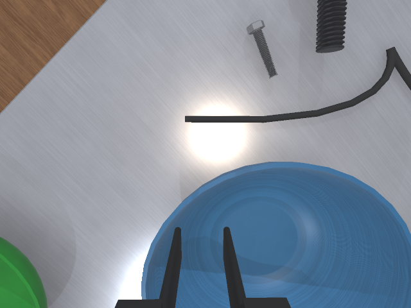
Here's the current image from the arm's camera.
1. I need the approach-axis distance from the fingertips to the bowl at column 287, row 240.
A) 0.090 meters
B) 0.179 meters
A
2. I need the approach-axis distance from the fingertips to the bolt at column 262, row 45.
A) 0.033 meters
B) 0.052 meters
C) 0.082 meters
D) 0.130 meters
C
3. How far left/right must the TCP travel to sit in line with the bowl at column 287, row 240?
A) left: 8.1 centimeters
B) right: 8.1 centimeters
B
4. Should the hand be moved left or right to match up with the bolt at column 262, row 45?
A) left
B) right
B
